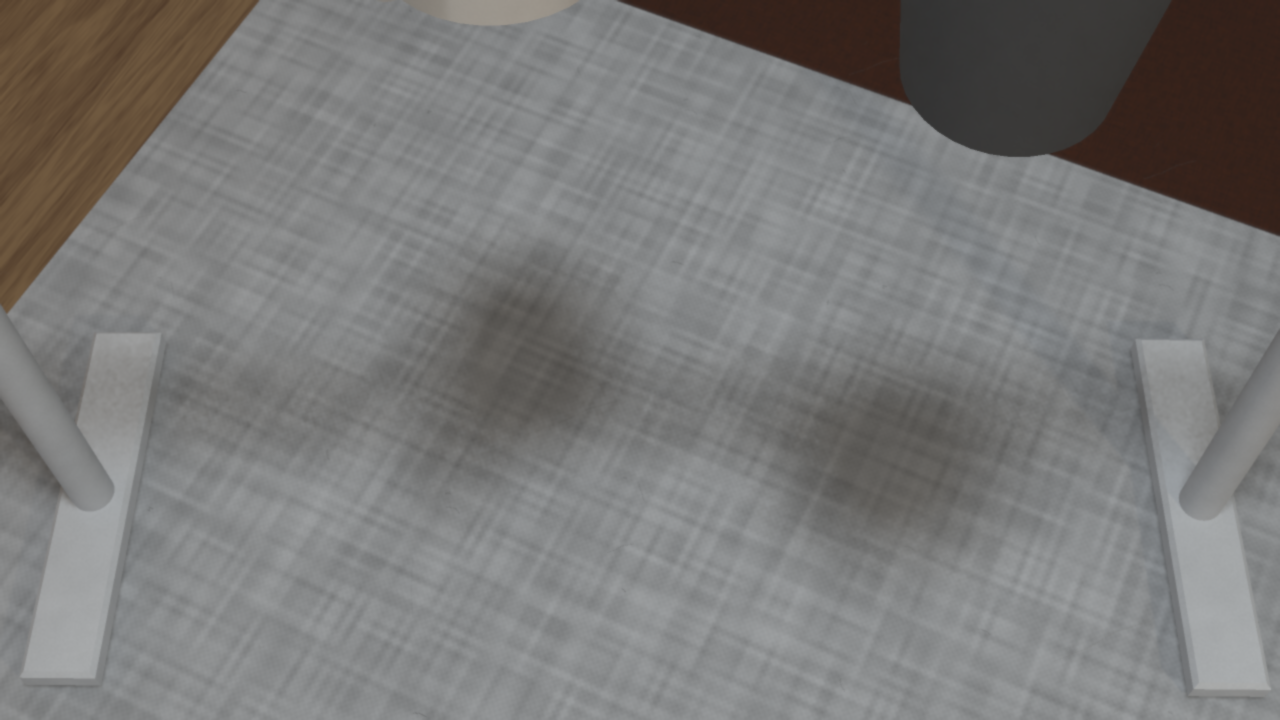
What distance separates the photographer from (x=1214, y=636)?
2.125 feet

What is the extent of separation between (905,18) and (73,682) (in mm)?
435

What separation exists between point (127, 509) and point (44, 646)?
6.5cm

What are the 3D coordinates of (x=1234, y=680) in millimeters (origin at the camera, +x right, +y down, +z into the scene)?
(231, 124, 638)

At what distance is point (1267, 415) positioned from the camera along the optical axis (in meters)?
0.598

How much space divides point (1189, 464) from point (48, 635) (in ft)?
1.542

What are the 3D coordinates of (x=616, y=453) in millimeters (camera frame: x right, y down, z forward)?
(-10, 40, 706)

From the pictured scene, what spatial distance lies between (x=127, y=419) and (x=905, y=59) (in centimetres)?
41.9

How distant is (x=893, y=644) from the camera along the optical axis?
2.165 feet

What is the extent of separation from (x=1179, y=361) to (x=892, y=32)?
1192mm

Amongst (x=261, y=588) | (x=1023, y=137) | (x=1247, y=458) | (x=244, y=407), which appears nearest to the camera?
(x=1023, y=137)

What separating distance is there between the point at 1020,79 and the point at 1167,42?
1561 mm

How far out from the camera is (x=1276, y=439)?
0.706 m

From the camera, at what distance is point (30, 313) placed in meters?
0.745

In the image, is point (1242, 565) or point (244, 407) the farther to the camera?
point (244, 407)

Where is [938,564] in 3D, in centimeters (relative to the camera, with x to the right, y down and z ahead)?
(12.3, 8.4, 67.8)

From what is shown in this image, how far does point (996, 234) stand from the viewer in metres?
0.763

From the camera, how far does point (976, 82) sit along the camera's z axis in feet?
1.281

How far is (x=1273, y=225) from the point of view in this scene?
67.09 inches

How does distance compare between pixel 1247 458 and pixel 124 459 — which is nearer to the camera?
pixel 1247 458

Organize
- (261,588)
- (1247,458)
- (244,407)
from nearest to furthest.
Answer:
(1247,458)
(261,588)
(244,407)

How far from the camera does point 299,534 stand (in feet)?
2.255
